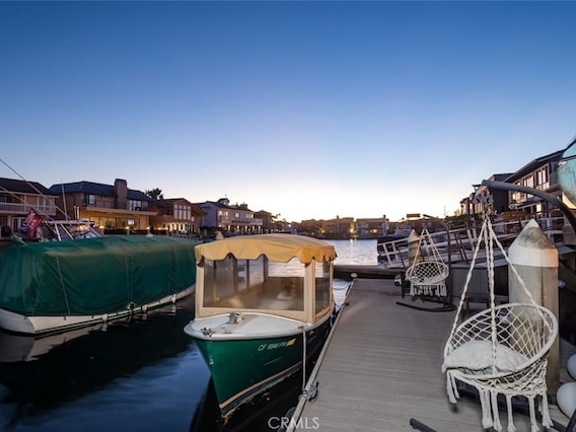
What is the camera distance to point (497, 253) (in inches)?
555

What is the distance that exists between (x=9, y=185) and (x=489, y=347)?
4808 centimetres

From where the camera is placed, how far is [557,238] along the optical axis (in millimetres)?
12759

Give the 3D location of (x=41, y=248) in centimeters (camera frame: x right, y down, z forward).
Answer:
(-847, 114, 1070)

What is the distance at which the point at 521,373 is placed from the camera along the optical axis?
10.5ft

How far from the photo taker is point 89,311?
1161 cm

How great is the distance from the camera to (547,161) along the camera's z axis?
23.7m

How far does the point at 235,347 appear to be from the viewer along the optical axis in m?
5.48

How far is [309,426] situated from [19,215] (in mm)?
41593

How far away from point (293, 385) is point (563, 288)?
7002 mm

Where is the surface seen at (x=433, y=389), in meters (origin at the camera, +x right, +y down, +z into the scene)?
(2.19, 2.63, 4.87)

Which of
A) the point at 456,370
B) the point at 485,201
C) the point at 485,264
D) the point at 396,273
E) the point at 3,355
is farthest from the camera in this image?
the point at 396,273

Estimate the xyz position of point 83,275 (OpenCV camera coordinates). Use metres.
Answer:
(-7.38, 2.15, 11.31)

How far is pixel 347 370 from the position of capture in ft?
18.5

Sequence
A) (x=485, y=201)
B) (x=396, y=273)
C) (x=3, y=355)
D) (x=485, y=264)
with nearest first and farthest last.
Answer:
1. (x=485, y=201)
2. (x=3, y=355)
3. (x=485, y=264)
4. (x=396, y=273)

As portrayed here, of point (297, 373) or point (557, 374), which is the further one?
point (297, 373)

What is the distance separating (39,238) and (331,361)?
28874mm

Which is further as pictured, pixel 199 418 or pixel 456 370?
pixel 199 418

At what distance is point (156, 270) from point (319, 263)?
9887mm

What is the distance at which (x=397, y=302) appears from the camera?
432 inches

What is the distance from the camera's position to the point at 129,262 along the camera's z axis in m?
13.0

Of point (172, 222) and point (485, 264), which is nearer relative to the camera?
point (485, 264)

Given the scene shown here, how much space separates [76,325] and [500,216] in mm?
22306
